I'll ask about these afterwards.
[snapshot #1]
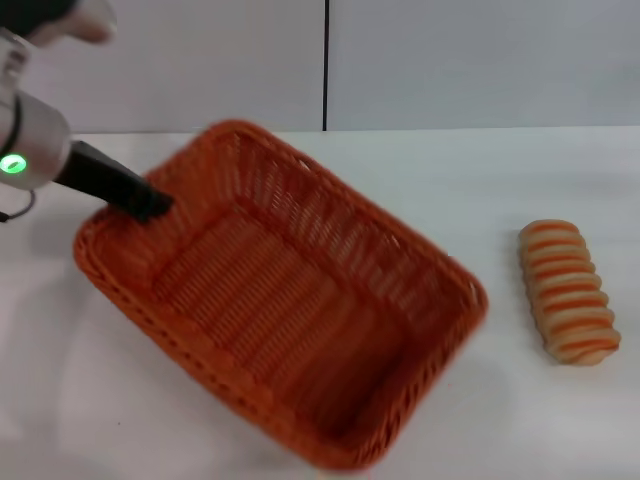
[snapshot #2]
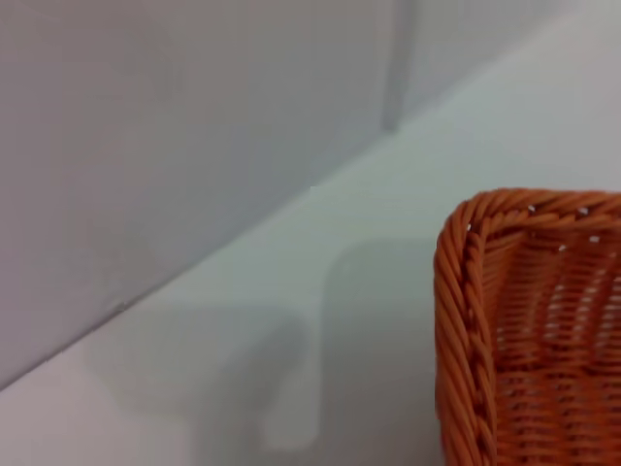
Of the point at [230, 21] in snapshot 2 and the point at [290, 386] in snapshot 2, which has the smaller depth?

That would be the point at [230, 21] in snapshot 2.

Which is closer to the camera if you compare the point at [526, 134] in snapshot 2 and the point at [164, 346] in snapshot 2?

The point at [164, 346] in snapshot 2 is in front.

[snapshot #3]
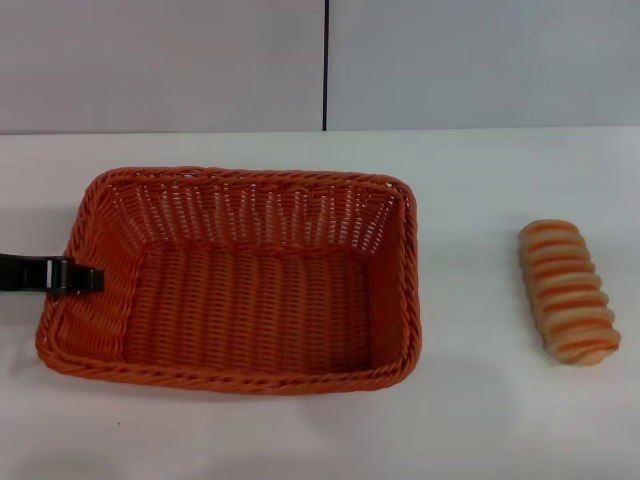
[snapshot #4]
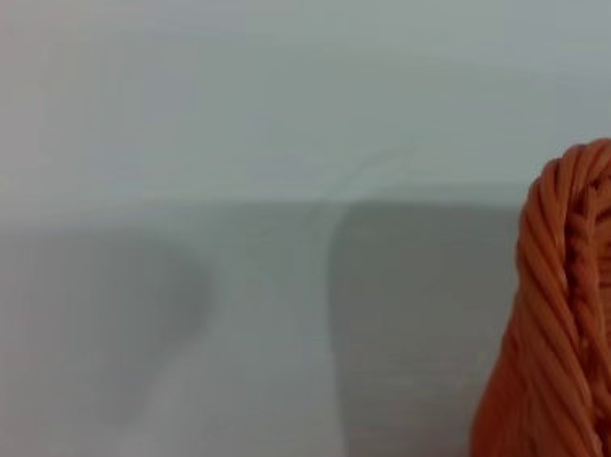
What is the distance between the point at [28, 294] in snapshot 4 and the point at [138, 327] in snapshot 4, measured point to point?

roughly 2.8 cm

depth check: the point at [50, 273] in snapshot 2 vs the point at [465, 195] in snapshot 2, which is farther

I think the point at [465, 195] in snapshot 2.

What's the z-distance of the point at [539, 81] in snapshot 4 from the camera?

Its depth is about 34.1 cm.

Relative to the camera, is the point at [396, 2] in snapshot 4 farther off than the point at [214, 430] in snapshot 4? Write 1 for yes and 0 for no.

1

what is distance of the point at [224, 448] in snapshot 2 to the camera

About 27.7 cm.

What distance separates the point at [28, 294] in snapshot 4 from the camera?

It's about 25.2 cm away.

